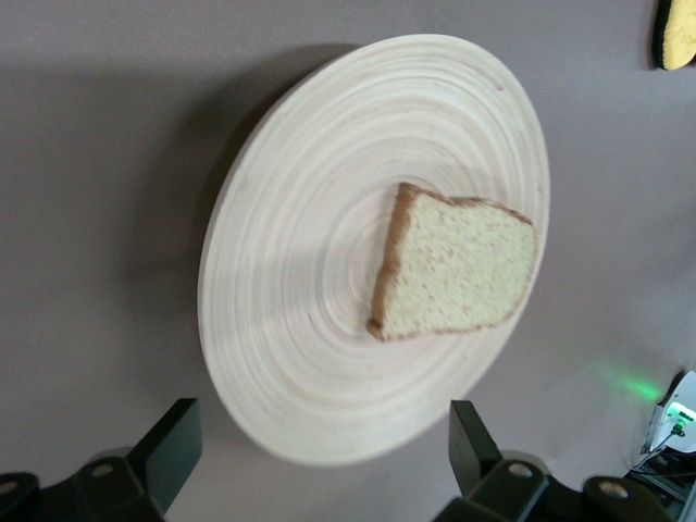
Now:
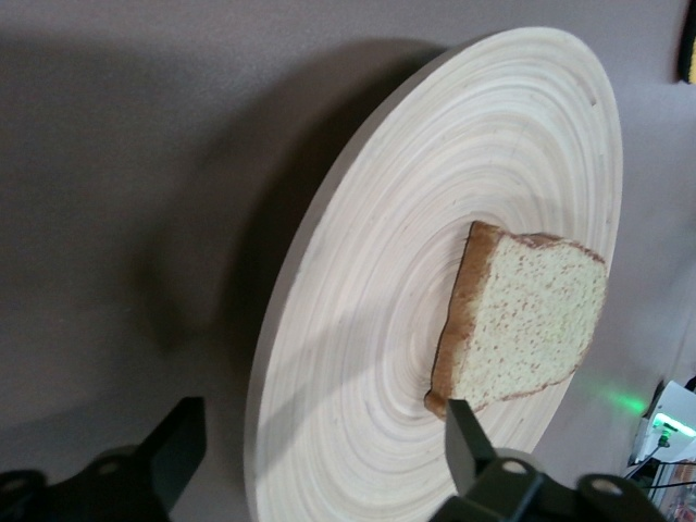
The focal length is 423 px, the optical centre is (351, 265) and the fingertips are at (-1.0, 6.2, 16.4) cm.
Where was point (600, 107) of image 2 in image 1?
[508, 92]
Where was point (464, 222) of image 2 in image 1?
[392, 182]
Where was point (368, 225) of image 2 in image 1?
[292, 175]
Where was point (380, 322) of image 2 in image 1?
[316, 254]
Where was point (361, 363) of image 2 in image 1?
[301, 284]
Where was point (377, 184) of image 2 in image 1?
[291, 145]
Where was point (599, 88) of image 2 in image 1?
[502, 77]
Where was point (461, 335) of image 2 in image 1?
[390, 271]
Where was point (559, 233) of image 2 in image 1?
[493, 198]
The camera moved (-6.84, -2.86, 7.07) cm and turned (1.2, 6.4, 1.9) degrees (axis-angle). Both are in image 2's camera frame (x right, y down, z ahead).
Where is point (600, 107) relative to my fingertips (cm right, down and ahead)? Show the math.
In image 1: (508, 92)
Lens distortion: small
With the camera's turn undone = (508, 92) rotated by (-1.2, -6.4, -1.9) degrees = (450, 104)
Shift in x = 450 - 600 = -150 px
Pixels from centre = 450 - 351 = 99 px
Depth = (focal length * move right - pixels from centre * move ahead) / shift = (423 * (-6.84) - 99 * 7.07) / (-150) = (-2893.32 - 699.93) / (-150) = -3593.25 / (-150) = 24.0 cm
Right of the camera ≈ 14.4 cm
Down from the camera ≈ -9.1 cm
From the fingertips = (right, down, depth) - fingertips = (14.4, -9.1, 24.0) - (-1.0, 6.2, 16.4) = (15.4, -15.3, 7.6) cm
Is that point where the fingertips would close? no
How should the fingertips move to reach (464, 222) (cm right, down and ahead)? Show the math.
In image 1: (392, 182)
Lens distortion: small
With the camera's turn undone = (392, 182) rotated by (-1.2, -6.4, -1.9) degrees = (342, 191)
Shift in x = 342 - 464 = -122 px
Pixels from centre = 342 - 351 = -9 px
Depth = (focal length * move right - pixels from centre * move ahead) / shift = (423 * (-6.84) - (-9) * 7.07) / (-122) = (-2893.32 - (-63.63)) / (-122) = -2829.69 / (-122) = 23.2 cm
Right of the camera = (x - centre x) * depth / focal length = (464 - 351) * 23.2 / 423 = 6.2 cm
Down from the camera = (y - centre y) * depth / focal length = (222 - 265) * 23.2 / 423 = -2.4 cm
From the fingertips = (right, down, depth) - fingertips = (6.2, -2.4, 23.2) - (-1.0, 6.2, 16.4) = (7.2, -8.6, 6.8) cm
Is that point where the fingertips would close? no
